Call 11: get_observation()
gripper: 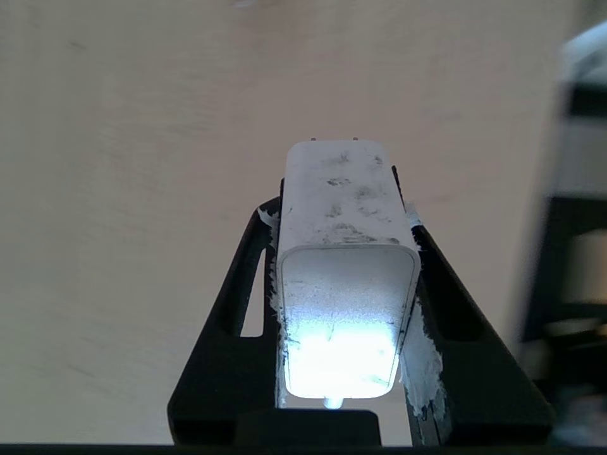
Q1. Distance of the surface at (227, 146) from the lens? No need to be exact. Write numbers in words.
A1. Eight inches.

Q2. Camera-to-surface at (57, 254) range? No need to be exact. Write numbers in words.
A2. Seven inches.

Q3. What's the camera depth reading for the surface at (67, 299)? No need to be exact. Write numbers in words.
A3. Eight inches.

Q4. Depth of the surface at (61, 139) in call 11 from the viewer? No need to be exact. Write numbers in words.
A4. Seven inches.

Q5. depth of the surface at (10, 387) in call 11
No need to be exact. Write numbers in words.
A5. Eight inches.

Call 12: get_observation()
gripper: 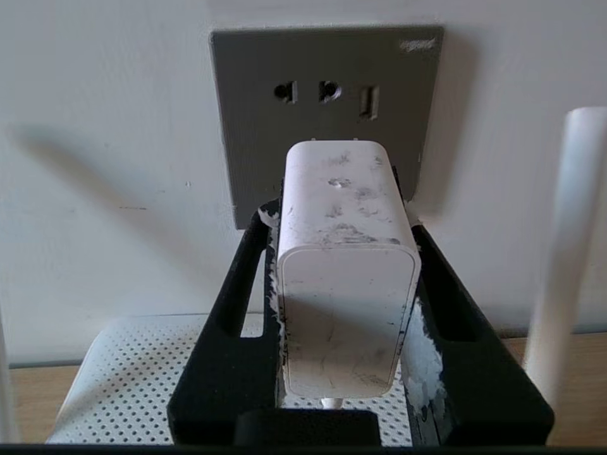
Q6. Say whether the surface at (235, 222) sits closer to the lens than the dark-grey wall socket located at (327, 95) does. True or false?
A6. False.

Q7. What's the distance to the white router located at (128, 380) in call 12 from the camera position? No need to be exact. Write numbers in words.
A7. Eight inches.

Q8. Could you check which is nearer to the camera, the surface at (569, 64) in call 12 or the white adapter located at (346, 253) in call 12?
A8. The white adapter located at (346, 253) in call 12.

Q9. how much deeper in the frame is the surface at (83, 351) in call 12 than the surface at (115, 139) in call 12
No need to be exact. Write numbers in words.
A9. Three inches.

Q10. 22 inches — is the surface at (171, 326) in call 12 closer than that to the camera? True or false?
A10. True.

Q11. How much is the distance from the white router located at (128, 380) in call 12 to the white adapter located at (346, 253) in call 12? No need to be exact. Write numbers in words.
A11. Seven inches.

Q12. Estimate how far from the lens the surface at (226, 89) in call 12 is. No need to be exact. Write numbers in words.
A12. Six inches.

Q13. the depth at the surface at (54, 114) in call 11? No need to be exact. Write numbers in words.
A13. Seven inches.

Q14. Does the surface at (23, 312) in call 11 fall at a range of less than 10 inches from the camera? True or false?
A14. True.

